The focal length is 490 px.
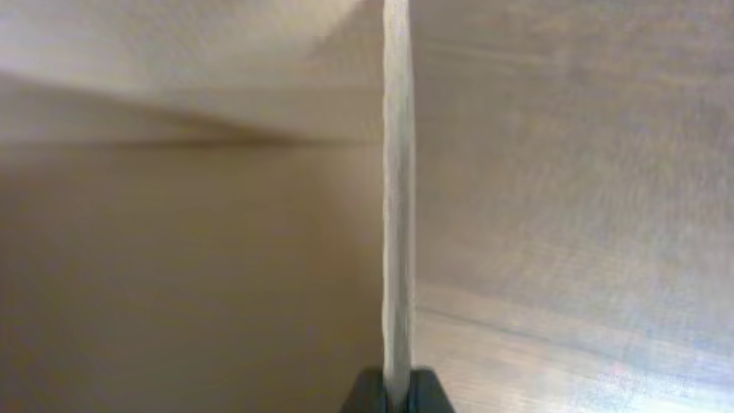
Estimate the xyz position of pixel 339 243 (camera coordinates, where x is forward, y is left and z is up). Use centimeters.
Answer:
(22.7, 1.2, -1.7)

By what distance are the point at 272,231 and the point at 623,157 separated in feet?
0.663

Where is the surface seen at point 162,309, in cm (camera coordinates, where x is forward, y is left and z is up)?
(23.3, 9.5, -4.8)

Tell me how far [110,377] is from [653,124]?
315mm

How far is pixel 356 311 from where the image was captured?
224 mm

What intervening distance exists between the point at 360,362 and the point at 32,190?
0.176m

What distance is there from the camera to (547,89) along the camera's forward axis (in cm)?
28.7

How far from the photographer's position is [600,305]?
27.2 cm

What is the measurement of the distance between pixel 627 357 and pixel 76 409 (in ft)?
0.936

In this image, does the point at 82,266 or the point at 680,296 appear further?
the point at 680,296

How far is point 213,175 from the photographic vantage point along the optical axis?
234mm

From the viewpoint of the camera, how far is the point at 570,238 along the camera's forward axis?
0.278 meters

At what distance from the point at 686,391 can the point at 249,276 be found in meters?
0.244

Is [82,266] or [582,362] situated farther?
[582,362]

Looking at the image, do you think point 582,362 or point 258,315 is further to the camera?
point 582,362

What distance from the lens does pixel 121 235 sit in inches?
9.35

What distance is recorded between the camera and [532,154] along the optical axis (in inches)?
11.27

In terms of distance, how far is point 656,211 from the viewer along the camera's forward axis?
0.269 m

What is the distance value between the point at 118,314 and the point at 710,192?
1.042 feet

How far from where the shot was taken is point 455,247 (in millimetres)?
292

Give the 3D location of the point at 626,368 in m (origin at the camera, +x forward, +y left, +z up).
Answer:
(0.266, -0.147, -0.092)
